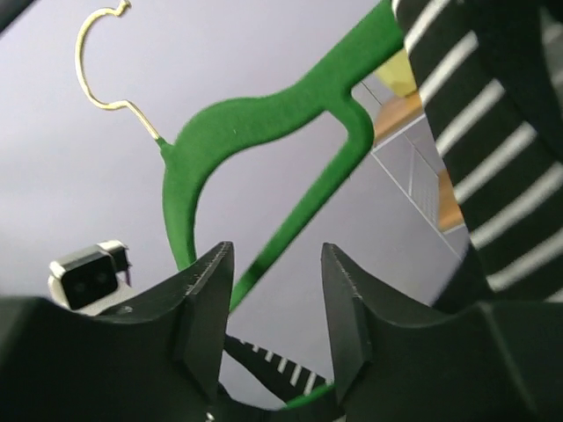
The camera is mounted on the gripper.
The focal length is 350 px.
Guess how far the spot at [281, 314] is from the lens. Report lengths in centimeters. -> 68.4cm.
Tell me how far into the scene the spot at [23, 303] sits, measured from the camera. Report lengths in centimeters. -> 3.5cm.
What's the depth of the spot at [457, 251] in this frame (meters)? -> 0.722m.
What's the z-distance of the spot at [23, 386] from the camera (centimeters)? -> 3.5cm.
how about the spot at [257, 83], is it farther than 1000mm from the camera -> No.
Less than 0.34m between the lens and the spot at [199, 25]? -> No.
